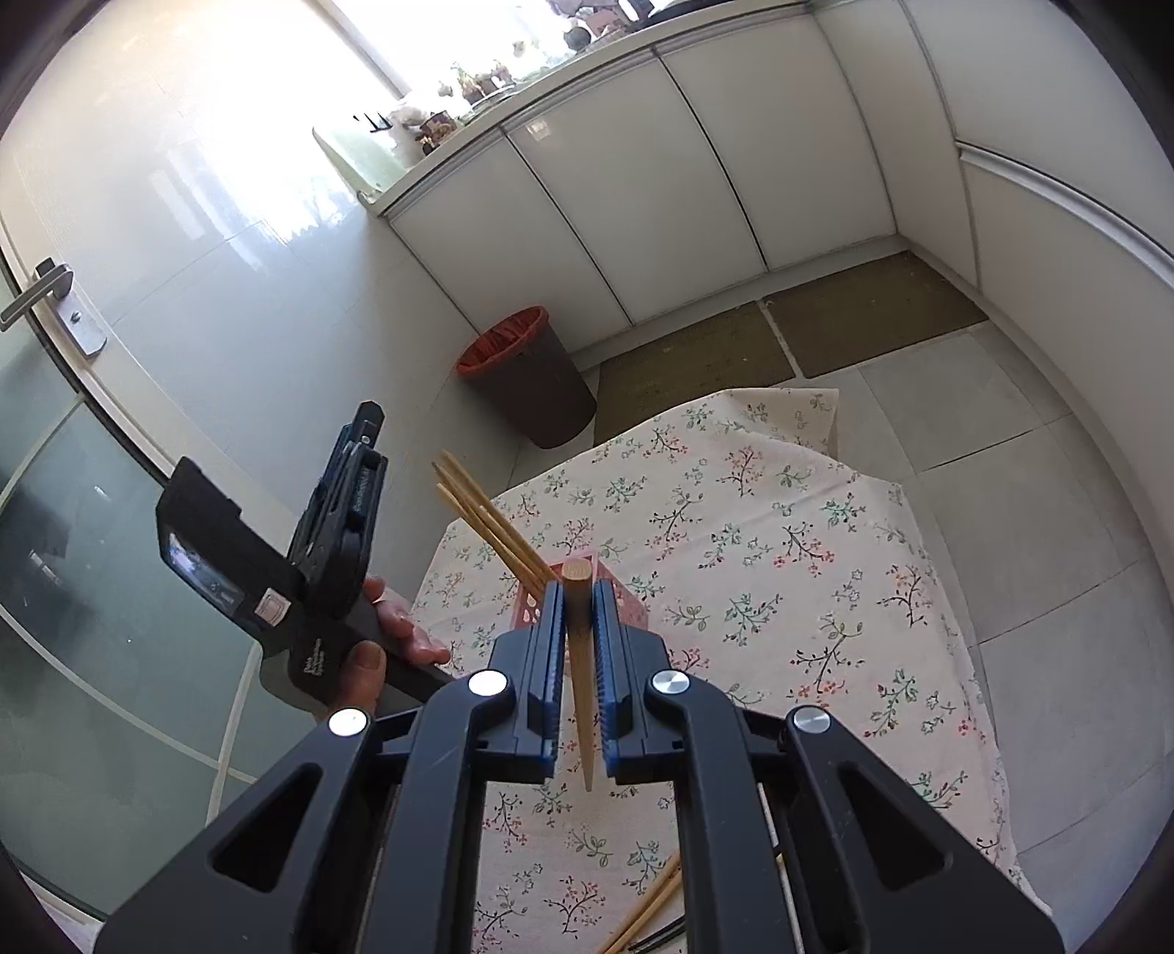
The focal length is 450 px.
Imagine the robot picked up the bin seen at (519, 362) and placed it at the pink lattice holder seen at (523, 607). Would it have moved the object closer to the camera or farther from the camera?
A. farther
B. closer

B

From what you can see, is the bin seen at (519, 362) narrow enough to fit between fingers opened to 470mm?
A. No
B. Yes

B

